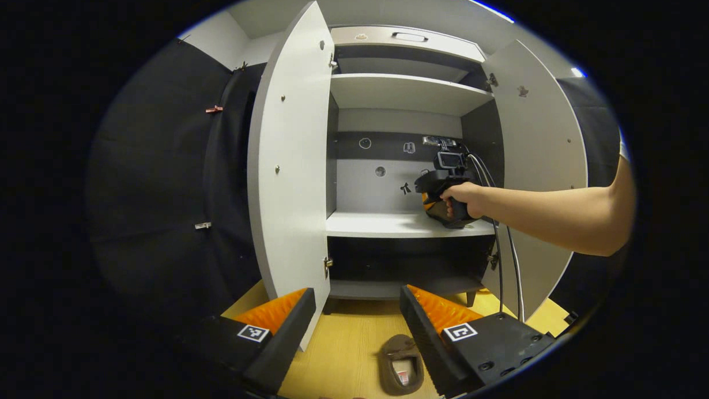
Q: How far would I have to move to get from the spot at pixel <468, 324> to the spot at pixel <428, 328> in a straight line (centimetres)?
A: Best guess: 2.3 cm.
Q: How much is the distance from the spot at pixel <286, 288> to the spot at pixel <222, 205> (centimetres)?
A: Close to 88.8 cm.
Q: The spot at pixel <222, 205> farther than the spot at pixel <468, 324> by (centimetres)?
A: 76.0 cm farther.
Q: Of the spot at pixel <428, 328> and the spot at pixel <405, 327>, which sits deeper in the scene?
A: My answer is the spot at pixel <405, 327>.
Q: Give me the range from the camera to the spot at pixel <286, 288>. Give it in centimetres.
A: The spot at pixel <286, 288> sits about 20.3 cm away.
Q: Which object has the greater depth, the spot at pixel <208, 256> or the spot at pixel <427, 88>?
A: The spot at pixel <208, 256> is further.
